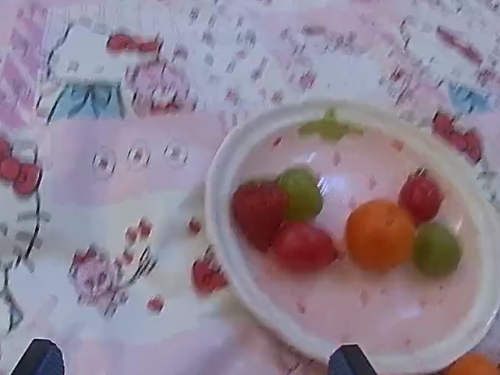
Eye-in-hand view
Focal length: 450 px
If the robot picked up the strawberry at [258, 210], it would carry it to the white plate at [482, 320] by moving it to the right in the frame.
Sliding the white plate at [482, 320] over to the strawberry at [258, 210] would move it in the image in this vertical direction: up.
